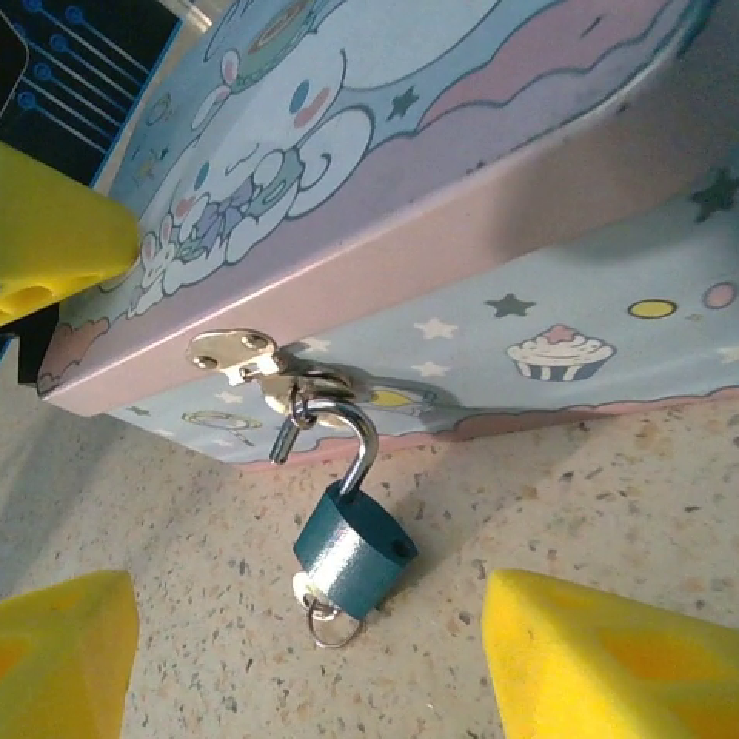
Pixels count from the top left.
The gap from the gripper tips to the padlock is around 4.1 cm.
